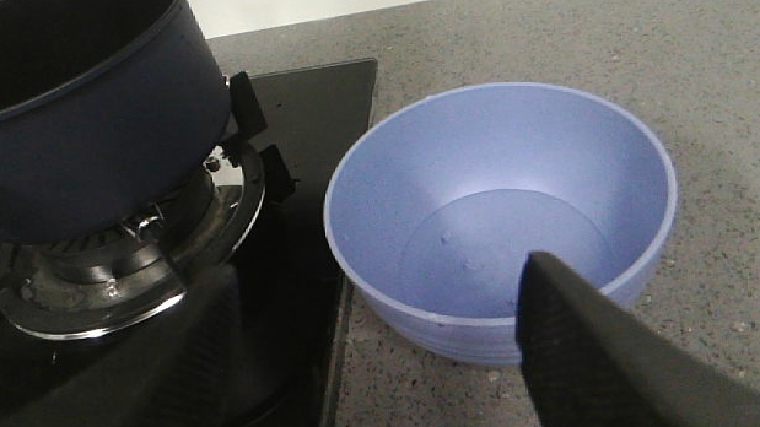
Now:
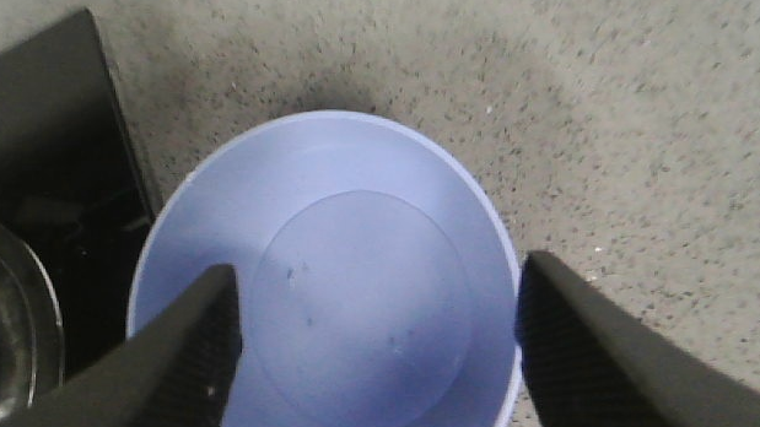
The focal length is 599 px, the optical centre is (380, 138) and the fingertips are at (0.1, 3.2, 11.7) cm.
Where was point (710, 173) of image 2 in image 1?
out of view
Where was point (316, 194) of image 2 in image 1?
[500, 182]
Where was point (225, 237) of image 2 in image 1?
[417, 175]
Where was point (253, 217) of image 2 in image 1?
[447, 173]
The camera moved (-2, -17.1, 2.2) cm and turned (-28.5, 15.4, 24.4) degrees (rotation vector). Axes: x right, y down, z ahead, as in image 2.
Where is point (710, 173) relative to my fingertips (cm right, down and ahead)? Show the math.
Match in image 1: out of view, so can't triangulate
Depth ~ 26.2 cm
Right of the camera ~ 14.2 cm
Down from the camera ~ 1.5 cm
Offset = (right, down, depth) - fingertips = (14.2, 1.5, 26.2) - (0.1, 3.2, 11.7) = (14.1, -1.7, 14.5) cm
Would the fingertips close on that exact spot? no
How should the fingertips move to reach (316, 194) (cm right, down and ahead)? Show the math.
Match in image 1: (500, 182)
Lens distortion: small
With the camera's turn undone = (500, 182) rotated by (28.5, -15.4, -24.4) degrees = (283, -147)
Parallax in y = -147 - 194 = -341 px
Pixels from centre = -147 - 138 = -285 px
Depth = (focal length * move down - pixels from centre * move ahead) / parallax = (599 * (-17.1) - (-285) * 2.2) / (-341) = (-10242.9 - (-627)) / (-341) = -9615.9 / (-341) = 28.2 cm
Right of the camera = (x - centre x) * depth / focal length = (316 - 380) * 28.2 / 599 = -3.0 cm
Down from the camera = (y - centre y) * depth / focal length = (194 - 138) * 28.2 / 599 = 2.6 cm
Offset = (right, down, depth) - fingertips = (-3.0, 2.6, 28.2) - (0.1, 3.2, 11.7) = (-3.1, -0.6, 16.5) cm
Would the fingertips close on that exact spot? no
